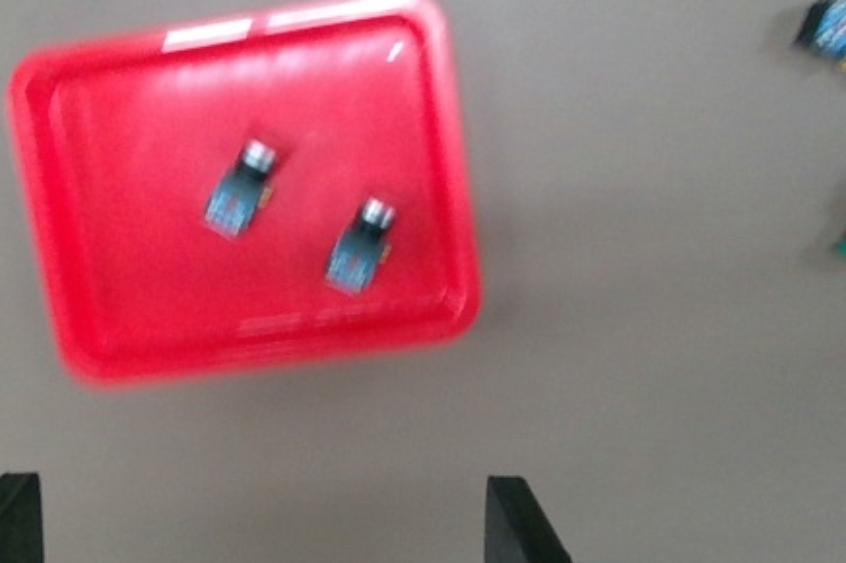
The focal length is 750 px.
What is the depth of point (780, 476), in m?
0.604
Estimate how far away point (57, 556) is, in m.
0.650
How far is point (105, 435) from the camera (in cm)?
63.1
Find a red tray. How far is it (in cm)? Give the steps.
Position in the image: (125, 286)
Opposite edges: (29, 222), (465, 159)
Size in pixels = sqrt((465 - 29)^2 + (222 - 159)^2) = 441 px
Physical size ≈ 33.5 cm
Distance from the camera = focal length * physical size / size in pixels = 750 * 33.5 / 441 = 57.0 cm
